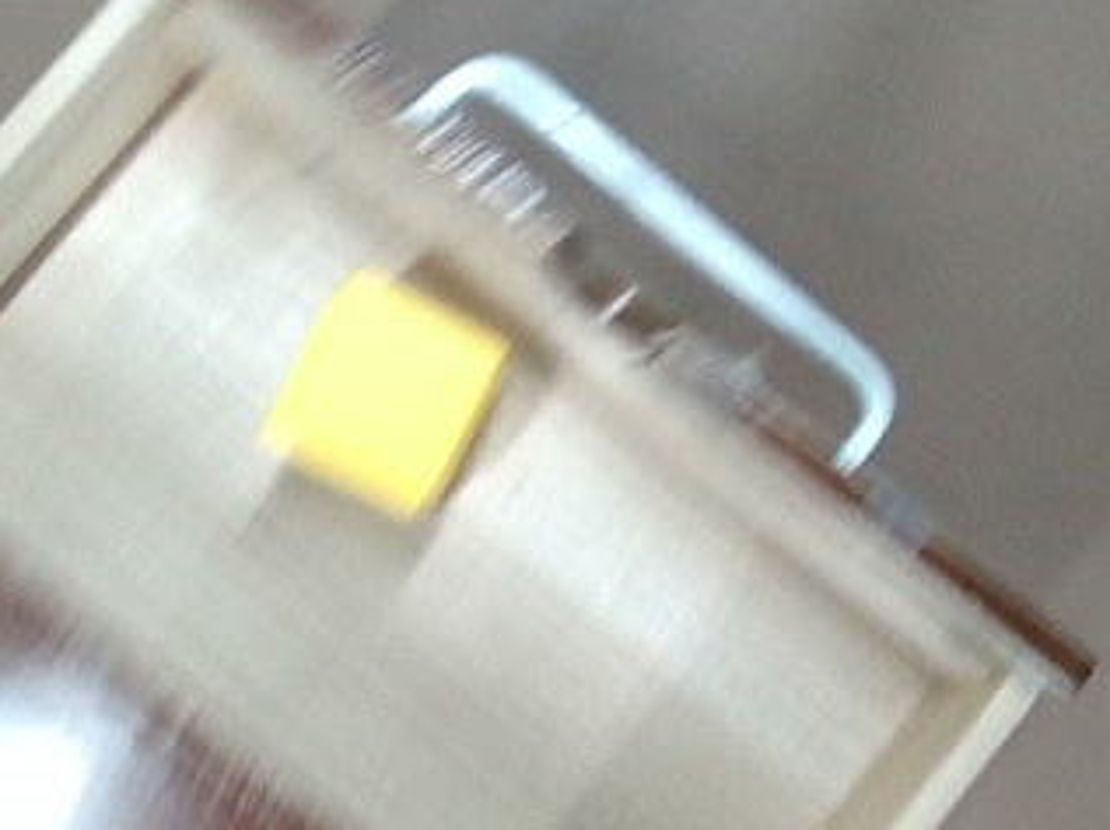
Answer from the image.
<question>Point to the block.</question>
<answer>[390, 397]</answer>
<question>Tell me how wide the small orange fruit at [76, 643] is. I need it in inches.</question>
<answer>small orange fruit not found</answer>
